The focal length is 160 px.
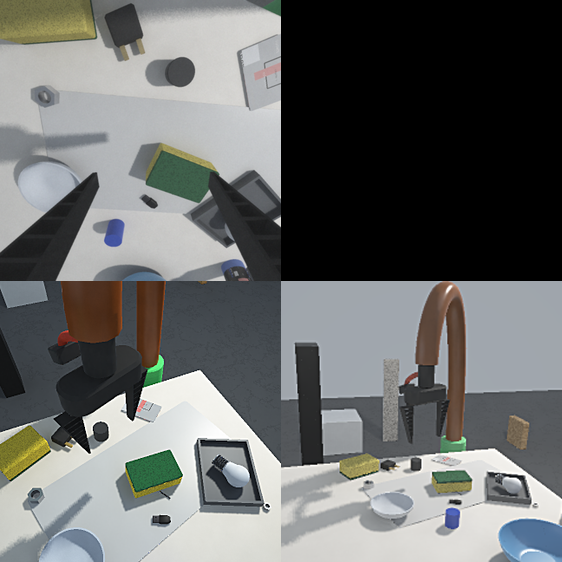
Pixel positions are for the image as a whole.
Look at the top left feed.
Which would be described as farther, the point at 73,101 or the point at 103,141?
the point at 103,141

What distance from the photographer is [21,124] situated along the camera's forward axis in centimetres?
25.9

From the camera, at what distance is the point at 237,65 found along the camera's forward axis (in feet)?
0.690

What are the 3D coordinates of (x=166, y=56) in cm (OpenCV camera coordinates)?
(3.6, -11.2, 21.2)

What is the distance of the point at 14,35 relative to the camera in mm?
180

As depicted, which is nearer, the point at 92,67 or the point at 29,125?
the point at 92,67

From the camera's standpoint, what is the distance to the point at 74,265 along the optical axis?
0.389 m

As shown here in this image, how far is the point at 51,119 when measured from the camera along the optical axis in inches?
9.86

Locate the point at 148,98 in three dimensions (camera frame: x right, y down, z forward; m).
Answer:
(0.012, -0.060, 0.231)

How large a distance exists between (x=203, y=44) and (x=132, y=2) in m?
0.100

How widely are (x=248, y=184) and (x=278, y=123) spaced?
109mm

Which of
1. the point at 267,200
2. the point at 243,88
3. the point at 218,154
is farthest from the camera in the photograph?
the point at 267,200

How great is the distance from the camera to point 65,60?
22.1 centimetres

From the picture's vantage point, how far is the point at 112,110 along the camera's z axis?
240 mm

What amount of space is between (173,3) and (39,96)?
208 millimetres

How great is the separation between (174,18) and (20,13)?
0.549 ft

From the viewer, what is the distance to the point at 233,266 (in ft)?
1.146
